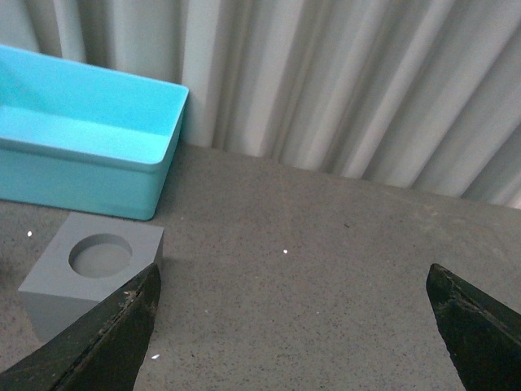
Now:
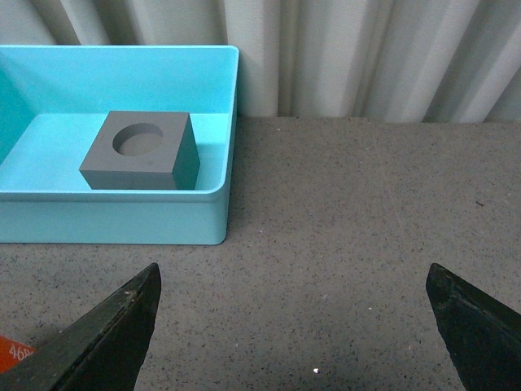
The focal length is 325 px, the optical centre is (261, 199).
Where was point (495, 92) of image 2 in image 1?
[365, 157]
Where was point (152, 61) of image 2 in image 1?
[118, 84]
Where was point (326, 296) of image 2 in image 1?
[225, 265]
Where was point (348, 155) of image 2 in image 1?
[259, 182]
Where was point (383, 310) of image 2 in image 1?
[265, 279]
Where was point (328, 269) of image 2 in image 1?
[229, 248]
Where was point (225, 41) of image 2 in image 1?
[180, 81]
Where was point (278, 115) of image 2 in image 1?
[212, 147]
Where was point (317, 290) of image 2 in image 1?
[218, 260]
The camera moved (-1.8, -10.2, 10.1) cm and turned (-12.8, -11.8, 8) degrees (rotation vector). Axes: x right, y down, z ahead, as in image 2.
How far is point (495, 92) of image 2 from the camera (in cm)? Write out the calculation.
Match in image 1: (365, 157)
Lens distortion: small
Without the rotation = (365, 157) rotated by (12.8, 11.8, -8) degrees = (441, 49)
Shift in x = 441 - 495 = -54 px
Pixels from centre = 441 - 261 = 180 px
Depth = (focal length * move right - pixels from centre * move ahead) / shift = (325 * (-1.8) - 180 * 10.1) / (-54) = (-585 - 1818) / (-54) = -2403 / (-54) = 44.5 cm
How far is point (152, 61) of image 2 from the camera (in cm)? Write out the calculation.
Match in image 1: (118, 84)
Lens distortion: small
Without the rotation = (118, 84) rotated by (12.8, 11.8, -8) degrees = (162, 24)
Shift in y = 24 - 61 = -37 px
Pixels from centre = 24 - 199 = -175 px
Depth = (focal length * move down - pixels from centre * move ahead) / shift = (325 * (-10.2) - (-175) * 10.1) / (-37) = (-3315 - (-1767.5)) / (-37) = -1547.5 / (-37) = 41.8 cm
